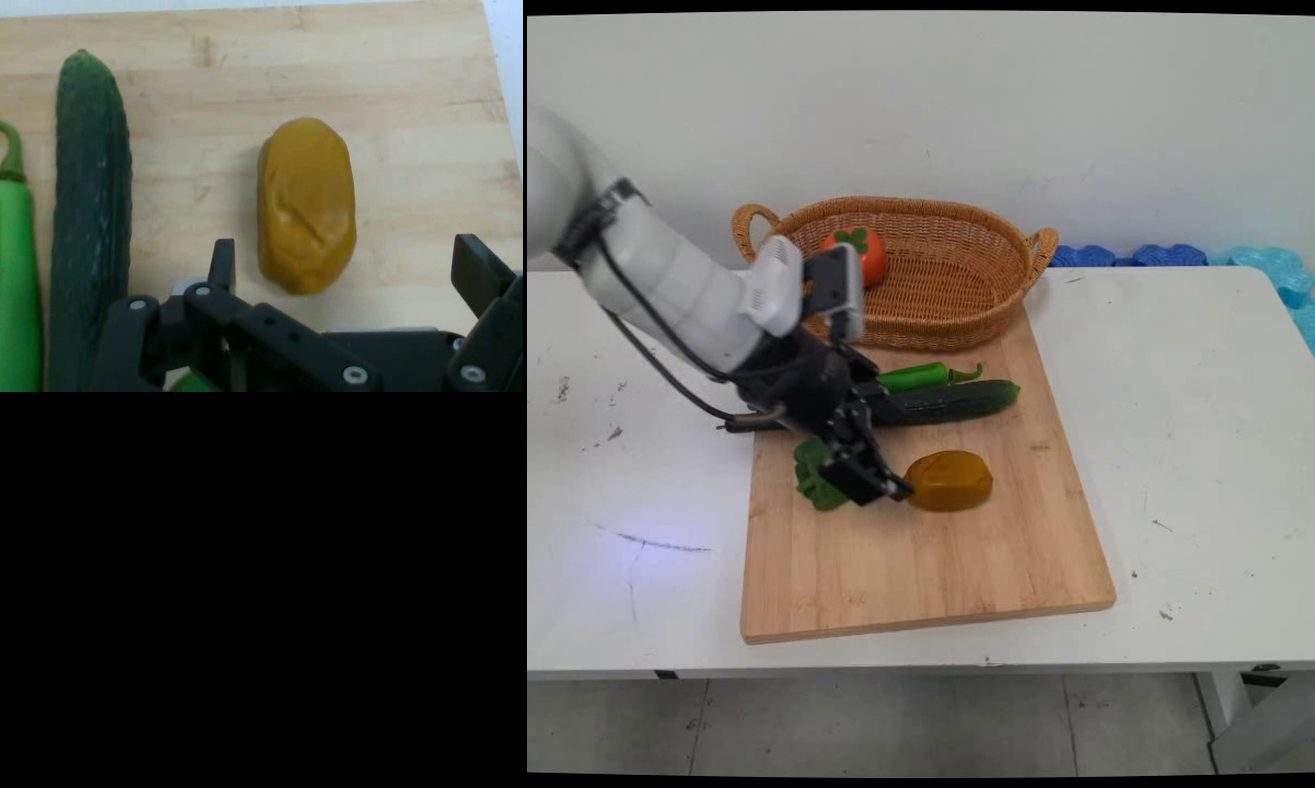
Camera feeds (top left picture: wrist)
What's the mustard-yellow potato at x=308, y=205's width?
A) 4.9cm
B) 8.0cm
A) 4.9cm
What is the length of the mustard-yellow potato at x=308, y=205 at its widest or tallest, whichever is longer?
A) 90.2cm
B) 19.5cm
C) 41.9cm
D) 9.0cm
D) 9.0cm
